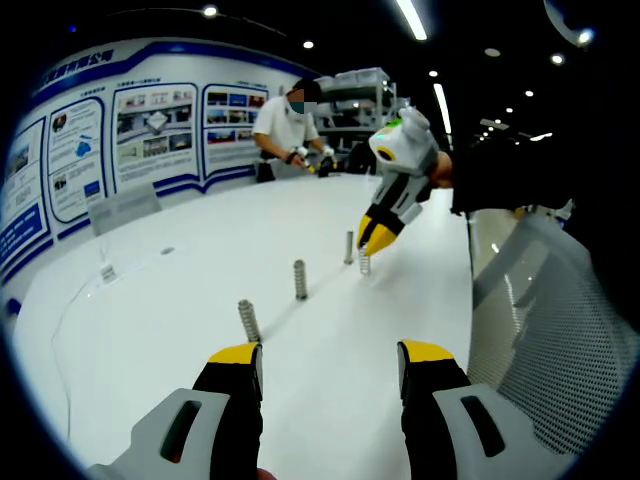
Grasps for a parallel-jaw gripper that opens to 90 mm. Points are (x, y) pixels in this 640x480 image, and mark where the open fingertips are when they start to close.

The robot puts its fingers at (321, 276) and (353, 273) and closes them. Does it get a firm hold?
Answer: No

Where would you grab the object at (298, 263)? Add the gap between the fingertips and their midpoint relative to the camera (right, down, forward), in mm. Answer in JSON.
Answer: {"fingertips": [[291, 292], [310, 272]], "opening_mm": 51, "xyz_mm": [-32, 48, 278]}

